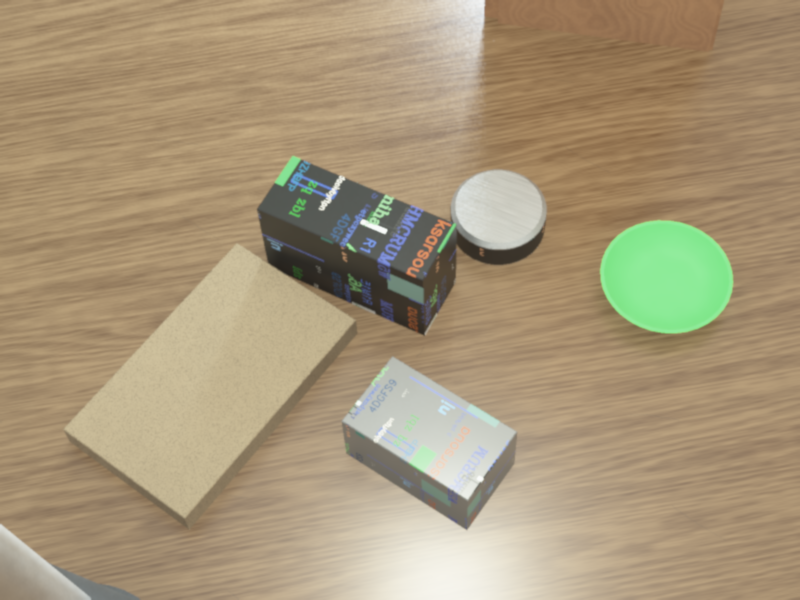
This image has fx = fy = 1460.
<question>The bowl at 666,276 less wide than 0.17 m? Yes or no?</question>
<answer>Yes</answer>
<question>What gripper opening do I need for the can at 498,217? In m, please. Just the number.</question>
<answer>0.08</answer>
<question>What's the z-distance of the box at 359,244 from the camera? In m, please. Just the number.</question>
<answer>1.21</answer>
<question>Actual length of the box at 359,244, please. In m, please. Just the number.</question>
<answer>0.18</answer>
